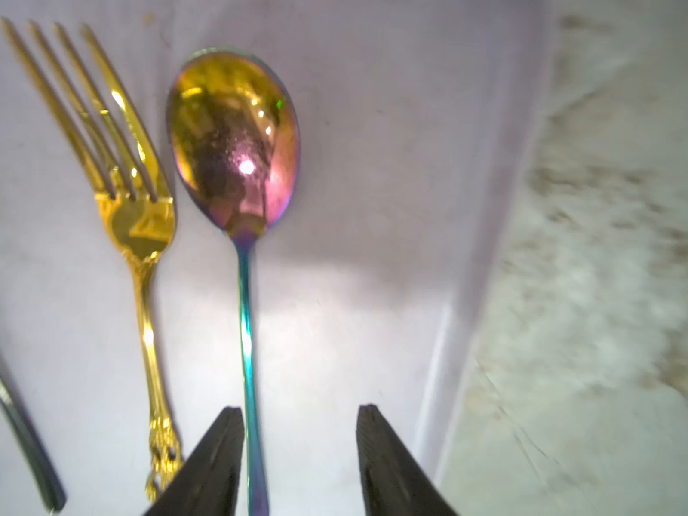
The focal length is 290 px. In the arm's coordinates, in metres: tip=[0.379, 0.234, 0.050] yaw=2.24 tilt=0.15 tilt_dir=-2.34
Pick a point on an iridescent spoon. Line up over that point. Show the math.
Iridescent spoon: pixel (231, 115)
Where the gripper would land: (305, 354)
Error right in the image ~ -0.022 m
Error up in the image ~ 0.088 m
Image right, in the arm's axes = (cos(yaw), sin(yaw)) = (cos(2.24), sin(2.24)) = (-0.620, 0.784)
Image up, in the arm's axes = (-sin(yaw), cos(yaw)) = (-0.784, -0.620)
Move = error right * image right + error up * image up = -0.022 * (-0.620, 0.784) + 0.088 * (-0.784, -0.620) = (-0.055, -0.072) m
Goal = tip + move = (0.379, 0.234) + (-0.055, -0.072) = (0.324, 0.162) m
Distance to move = sqrt((-0.055)**2 + (-0.072)**2) = 0.091 m
Lined up already (within 0.02 m)? 0.091 >= 0.02, so no
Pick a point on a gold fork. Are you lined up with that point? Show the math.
Gold fork: pixel (133, 198)
Where the gripper would land: (305, 354)
Error right in the image ~ -0.062 m
Error up in the image ~ 0.064 m
Image right, in the arm's axes = (cos(yaw), sin(yaw)) = (cos(2.24), sin(2.24)) = (-0.620, 0.784)
Image up, in the arm's axes = (-sin(yaw), cos(yaw)) = (-0.784, -0.620)
Move = error right * image right + error up * image up = -0.062 * (-0.620, 0.784) + 0.064 * (-0.784, -0.620) = (-0.012, -0.088) m
Goal = tip + move = (0.379, 0.234) + (-0.012, -0.088) = (0.367, 0.146) m
Distance to move = sqrt((-0.012)**2 + (-0.088)**2) = 0.089 m
Lined up (within 0.02 m)? 0.089 >= 0.02, so no
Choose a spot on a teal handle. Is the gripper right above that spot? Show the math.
Teal handle: pixel (257, 482)
Where the gripper would land: (305, 354)
Error right in the image ~ -0.024 m
Error up in the image ~ -0.072 m
Image right, in the arm's axes = (cos(yaw), sin(yaw)) = (cos(2.24), sin(2.24)) = (-0.620, 0.784)
Image up, in the arm's axes = (-sin(yaw), cos(yaw)) = (-0.784, -0.620)
Move = error right * image right + error up * image up = -0.024 * (-0.620, 0.784) + (-0.072) * (-0.784, -0.620) = (0.071, 0.026) m
Goal = tip + move = (0.379, 0.234) + (0.071, 0.026) = (0.450, 0.260) m
Distance to move = sqrt(0.071**2 + 0.026**2) = 0.076 m
Lined up (within 0.02 m)? 0.076 >= 0.02, so no
